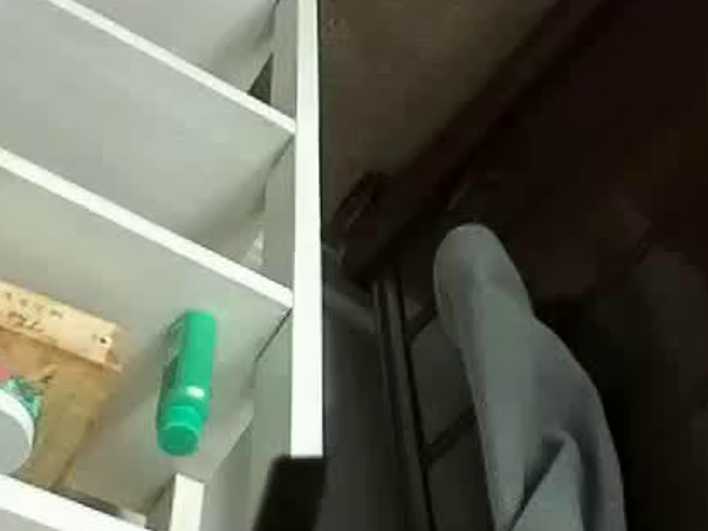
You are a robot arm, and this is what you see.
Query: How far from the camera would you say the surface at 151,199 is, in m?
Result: approx. 0.933 meters
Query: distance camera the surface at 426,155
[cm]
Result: approx. 133.0 centimeters
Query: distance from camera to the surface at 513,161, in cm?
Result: approx. 117.7 centimeters
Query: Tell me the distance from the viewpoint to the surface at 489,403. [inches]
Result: approx. 30.1 inches
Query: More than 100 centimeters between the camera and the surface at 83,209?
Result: no
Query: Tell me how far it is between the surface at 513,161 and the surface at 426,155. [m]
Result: approx. 0.170 meters
